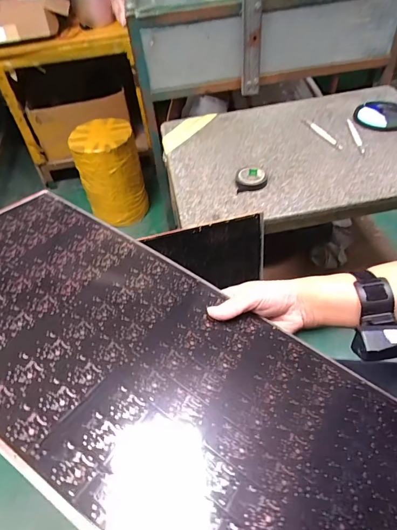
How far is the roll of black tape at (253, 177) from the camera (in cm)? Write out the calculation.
Edges: (235, 179), (267, 179)
Real span ≈ 6.7 cm
Span in pixels = 267 - 235 = 32 px
Focal length ≈ 370 px
Distance from the camera = focal length × real span / span in pixels = 370 × 6.7 / 32 = 77.5 cm
